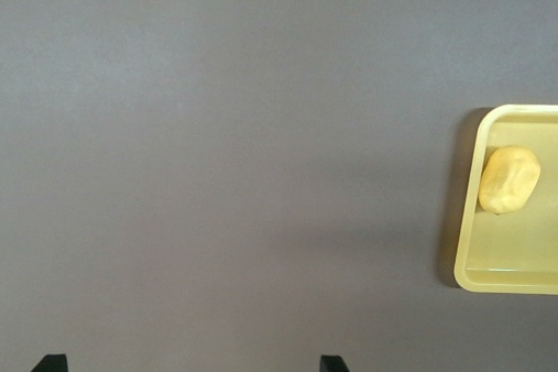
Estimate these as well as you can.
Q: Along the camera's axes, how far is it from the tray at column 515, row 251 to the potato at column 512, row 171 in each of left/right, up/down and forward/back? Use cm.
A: 5.0 centimeters to the left, 10.6 centimeters up, 6.6 centimeters back
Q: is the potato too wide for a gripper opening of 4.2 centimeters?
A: Yep
